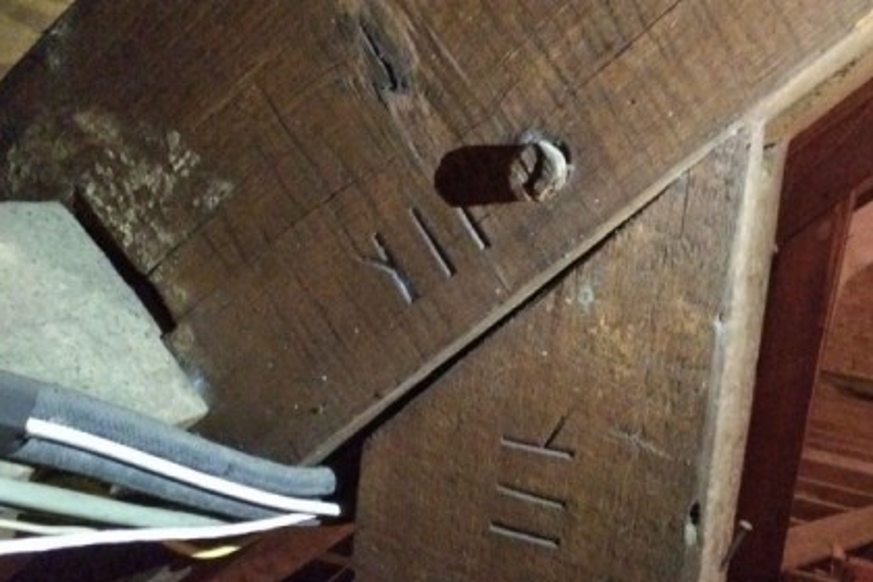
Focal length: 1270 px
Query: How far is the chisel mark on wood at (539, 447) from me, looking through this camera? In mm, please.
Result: 720 millimeters.
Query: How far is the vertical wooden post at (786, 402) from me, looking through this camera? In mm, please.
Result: 2864 millimeters.
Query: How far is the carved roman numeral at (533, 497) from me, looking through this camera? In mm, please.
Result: 726 millimeters.
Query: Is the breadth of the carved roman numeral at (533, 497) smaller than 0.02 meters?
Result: No.
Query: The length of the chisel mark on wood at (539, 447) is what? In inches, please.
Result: 1.6 inches.
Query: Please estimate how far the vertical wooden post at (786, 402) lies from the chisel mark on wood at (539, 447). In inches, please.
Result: 87.9 inches.
